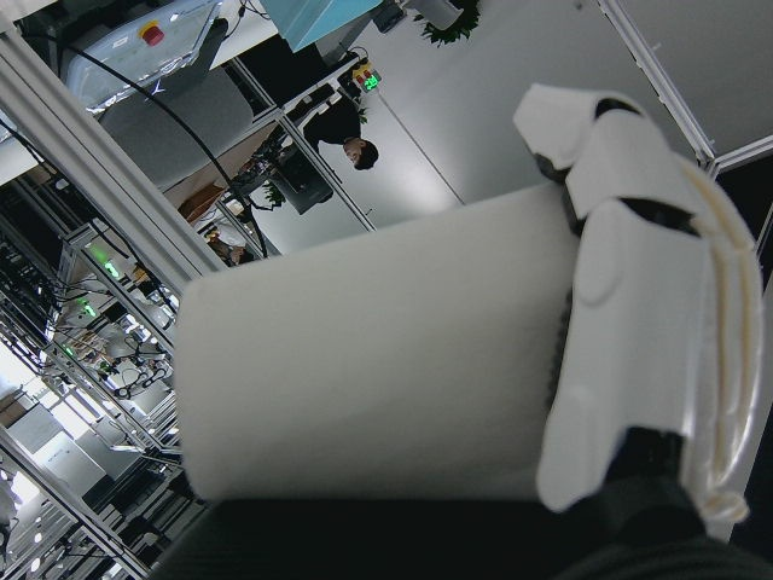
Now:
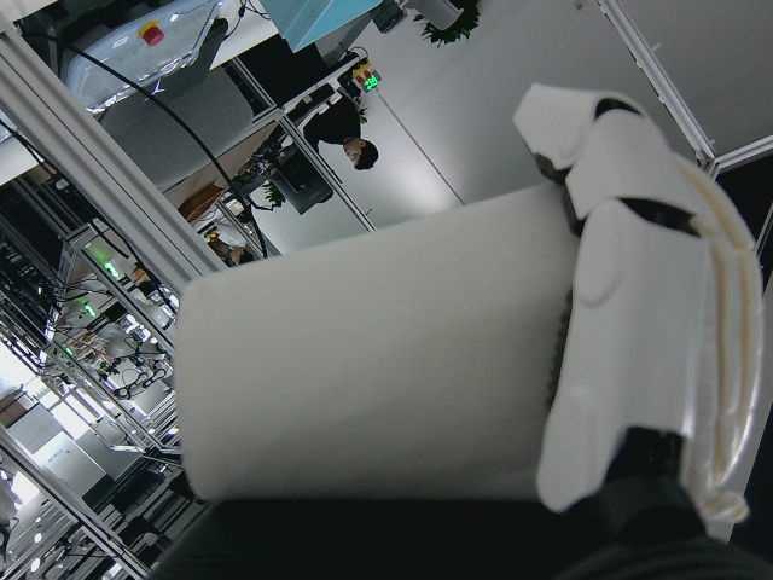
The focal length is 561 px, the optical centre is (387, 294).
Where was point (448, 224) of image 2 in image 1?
moved
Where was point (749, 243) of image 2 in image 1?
on the gripper
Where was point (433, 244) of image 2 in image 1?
moved
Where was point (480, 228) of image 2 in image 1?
moved
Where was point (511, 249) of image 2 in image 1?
moved
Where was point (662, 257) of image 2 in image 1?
moved
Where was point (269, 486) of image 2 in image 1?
moved
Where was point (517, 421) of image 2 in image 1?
moved
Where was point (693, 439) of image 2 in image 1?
on the gripper
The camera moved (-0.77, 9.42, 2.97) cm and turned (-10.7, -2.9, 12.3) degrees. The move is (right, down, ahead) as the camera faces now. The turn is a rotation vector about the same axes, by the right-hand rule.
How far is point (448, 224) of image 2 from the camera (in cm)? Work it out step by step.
In image 1: it moved, so can't triangulate
Depth by eye: about 10.9 cm
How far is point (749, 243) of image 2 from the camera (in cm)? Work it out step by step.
In image 1: it moves with the camera, so can't triangulate
Depth by eye: about 9.2 cm
